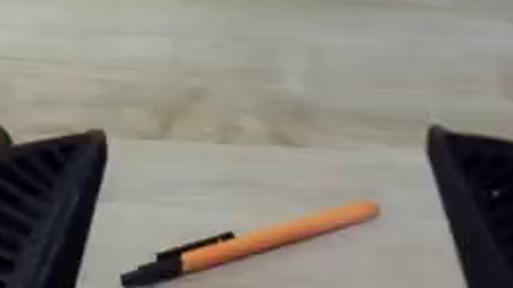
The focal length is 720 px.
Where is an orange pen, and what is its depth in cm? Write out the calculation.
Location: (202, 255)
Endpoints: (120, 278), (376, 204)
Size in the image = sqrt((376 - 120)**2 + (278 - 204)**2) = 266 px
Physical size ~ 14.4 cm
Depth = focal length * physical size / size in the image = 720 * 14.4 / 266 = 39.0 cm
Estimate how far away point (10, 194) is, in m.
0.152
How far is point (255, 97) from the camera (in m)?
0.467
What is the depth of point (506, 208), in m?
0.144
